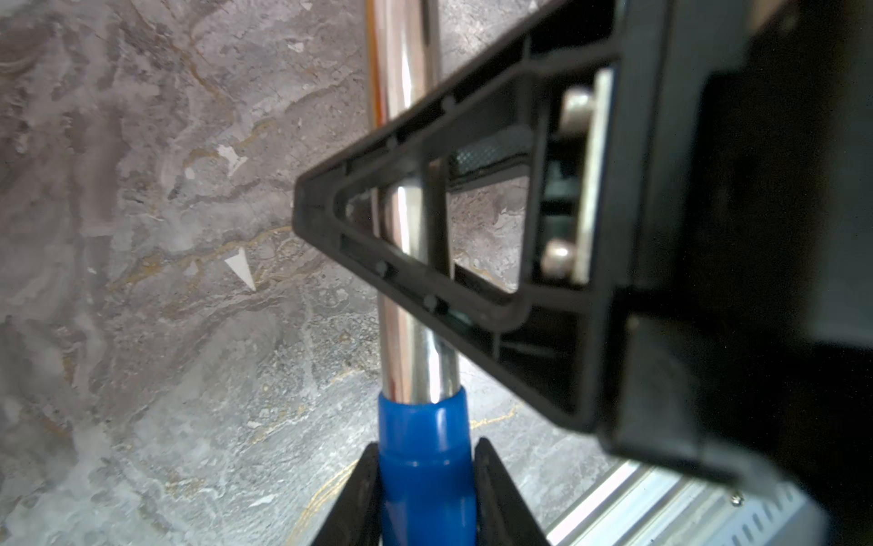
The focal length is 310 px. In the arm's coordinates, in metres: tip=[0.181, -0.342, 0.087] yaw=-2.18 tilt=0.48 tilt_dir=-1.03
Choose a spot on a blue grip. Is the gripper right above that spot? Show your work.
Blue grip: pixel (425, 459)
Where the gripper would land: (428, 452)
Offset right in the image: about -0.005 m
Offset up in the image: about 0.011 m (measured parallel to the ground, though from here the point appears below the landing spot)
Image right, in the arm's axes = (cos(yaw), sin(yaw)) = (cos(-2.18), sin(-2.18)) = (-0.572, -0.820)
Image up, in the arm's axes = (-sin(yaw), cos(yaw)) = (0.820, -0.572)
Move = offset right * image right + offset up * image up = -0.005 * (-0.572, -0.820) + 0.011 * (0.820, -0.572) = (0.012, -0.002) m
Goal = tip + move = (0.181, -0.342) + (0.012, -0.002) = (0.193, -0.344) m
Distance to move = sqrt(0.012^2 + (-0.002)^2) = 0.012 m
Lined up (within 0.02 m)? 0.012 < 0.02, so yes
